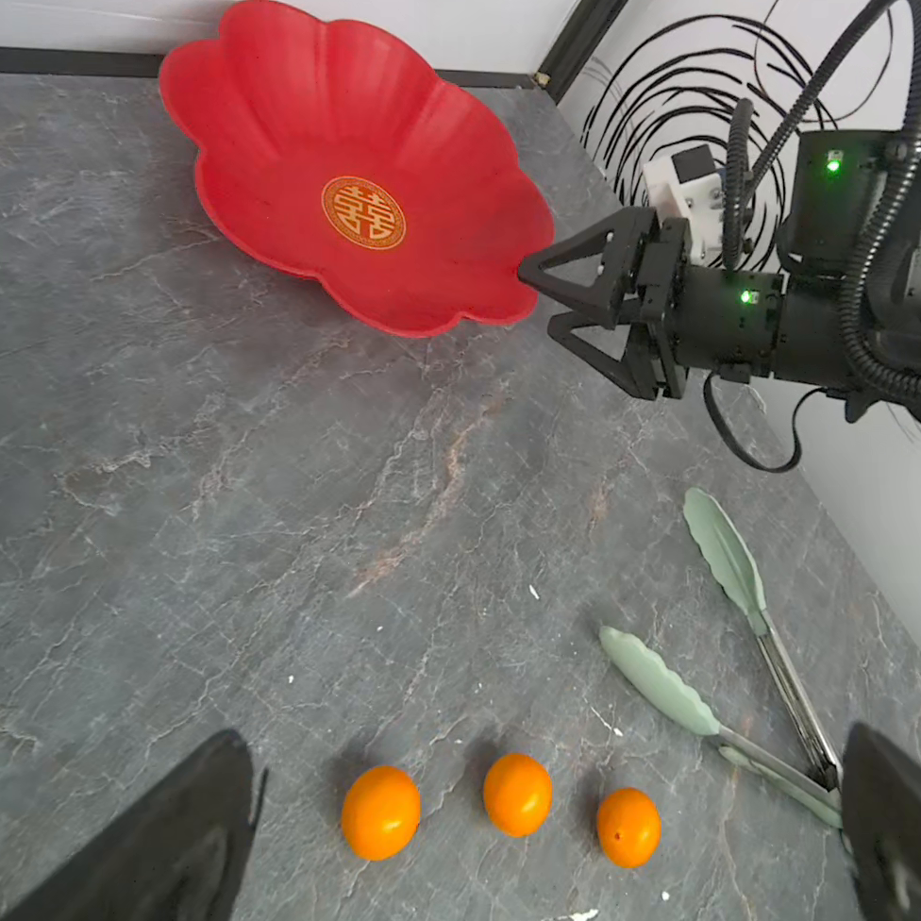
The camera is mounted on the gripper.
How far ahead along the tool axis is the orange seen at x=521, y=790 from the TCP? A rough figure will do. Tell me briefly.
=> 128 mm more.
Where does the red flower-shaped fruit bowl seen at x=363, y=184 sit, left or right, with respect to the gripper? Tell me briefly.
=> Going by the photo, left.
Which way should I jog the tool to line it up with the orange seen at x=521, y=790, left or right? Answer in a sentence.
=> For the orange seen at x=521, y=790, it's left.
how far is the orange seen at x=521, y=790 off the gripper line vertically in the hand cam
A rough figure will do. Answer in a sentence.
=> Jog 203 mm down.
In the tool frame, what's the up-or-down component of the offset to the red flower-shaped fruit bowl seen at x=363, y=184 from the tool axis? A rough figure will do. Tell me briefly.
=> Target offset 9 mm up.
